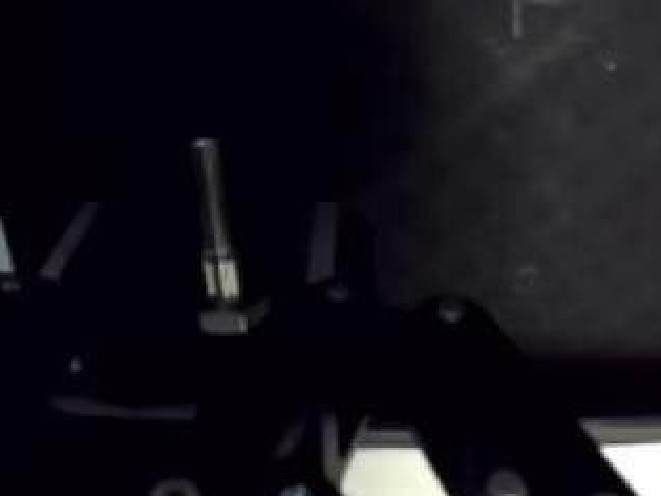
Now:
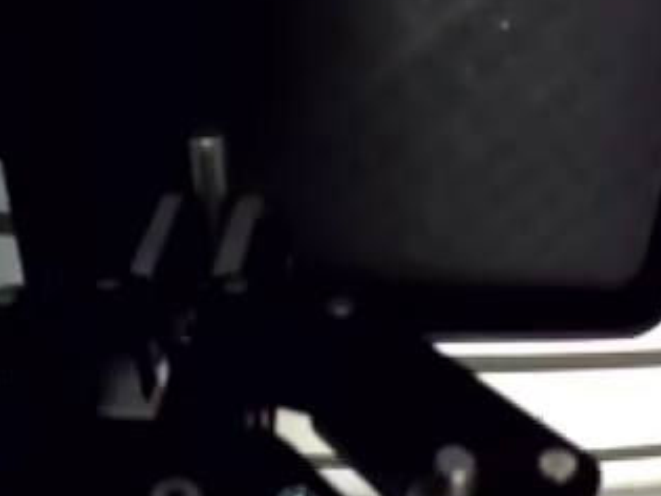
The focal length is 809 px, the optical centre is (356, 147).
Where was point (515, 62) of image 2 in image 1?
[622, 108]
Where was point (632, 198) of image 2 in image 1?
out of view
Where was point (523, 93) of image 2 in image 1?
[631, 145]
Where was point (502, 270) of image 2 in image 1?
[595, 344]
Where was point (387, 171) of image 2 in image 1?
[465, 237]
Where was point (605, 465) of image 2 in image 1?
out of view
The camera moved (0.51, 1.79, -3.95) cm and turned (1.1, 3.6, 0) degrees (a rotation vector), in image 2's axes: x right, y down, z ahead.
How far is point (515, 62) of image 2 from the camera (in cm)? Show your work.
Match in image 1: (622, 108)
Lens distortion: too large to triangulate
Estimated depth ≈ 21.5 cm
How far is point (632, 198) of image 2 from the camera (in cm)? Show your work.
Match in image 1: out of view, so can't triangulate
Estimated depth ≈ 23.3 cm
